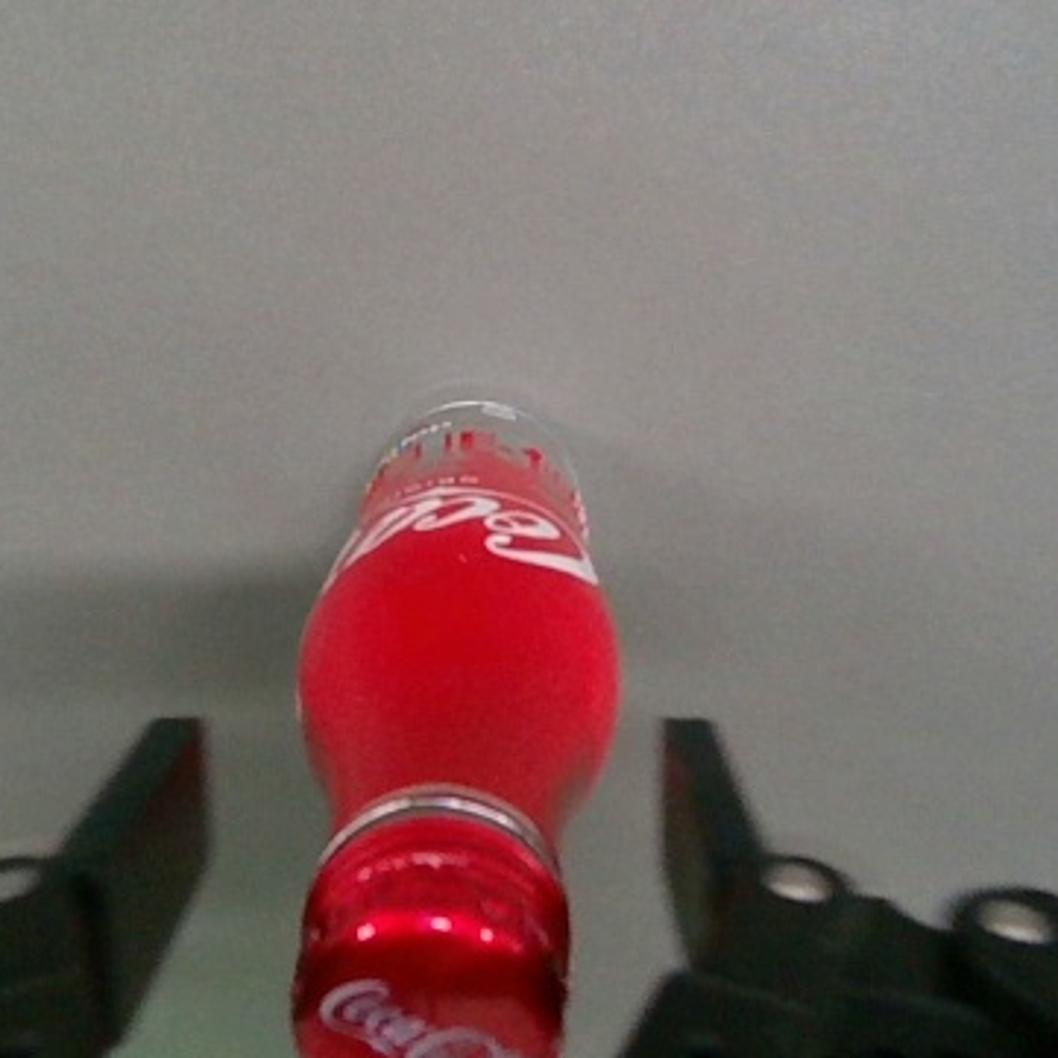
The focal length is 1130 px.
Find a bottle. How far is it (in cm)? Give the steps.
Pixel: (458, 657)
Endpoints: (307, 739), (609, 745)
Apparent span = √((609 − 307)² + (745 − 739)²) = 302 px
Actual span ≈ 3.9 cm
Distance from the camera = focal length × actual span ÷ apparent span = 1130 × 3.9 ÷ 302 = 14.6 cm
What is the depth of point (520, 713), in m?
0.14
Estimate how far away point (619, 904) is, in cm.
30.6
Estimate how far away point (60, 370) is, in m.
0.28
